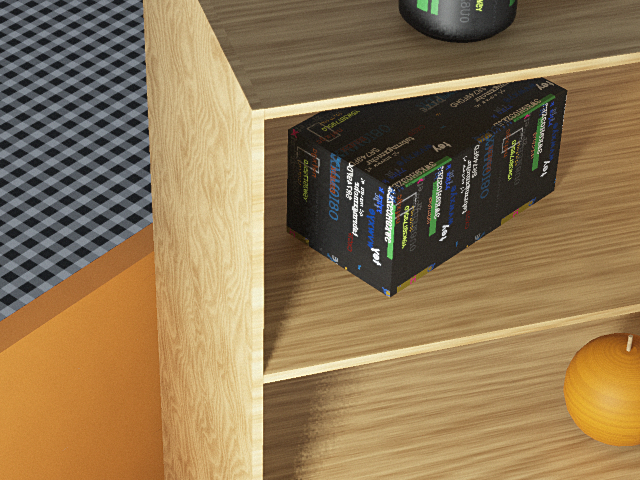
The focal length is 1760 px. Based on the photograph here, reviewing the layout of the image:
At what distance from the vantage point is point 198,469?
40.19 inches

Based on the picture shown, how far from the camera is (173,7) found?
859 millimetres

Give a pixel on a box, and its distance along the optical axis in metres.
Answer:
(420, 175), 0.841 metres

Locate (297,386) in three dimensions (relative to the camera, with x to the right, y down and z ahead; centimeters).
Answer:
(-1.3, 8.7, 103.9)

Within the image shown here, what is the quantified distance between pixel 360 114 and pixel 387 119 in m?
0.014

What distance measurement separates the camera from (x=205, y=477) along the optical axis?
1.001 metres

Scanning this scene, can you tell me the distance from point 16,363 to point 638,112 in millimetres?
382

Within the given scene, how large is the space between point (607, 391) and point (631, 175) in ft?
0.393

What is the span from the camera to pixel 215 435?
94.6cm

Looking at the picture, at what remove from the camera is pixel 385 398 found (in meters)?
1.033

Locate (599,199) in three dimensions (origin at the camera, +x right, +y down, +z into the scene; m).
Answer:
(0.150, -0.022, 0.940)

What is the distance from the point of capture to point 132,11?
3022 millimetres

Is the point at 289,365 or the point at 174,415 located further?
the point at 174,415

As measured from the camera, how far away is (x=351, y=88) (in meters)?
0.746

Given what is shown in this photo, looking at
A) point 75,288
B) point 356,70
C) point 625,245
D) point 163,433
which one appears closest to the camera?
point 356,70

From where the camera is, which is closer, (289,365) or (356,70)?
(356,70)

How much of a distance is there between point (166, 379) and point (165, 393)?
0.017 metres

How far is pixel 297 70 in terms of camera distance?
756 mm
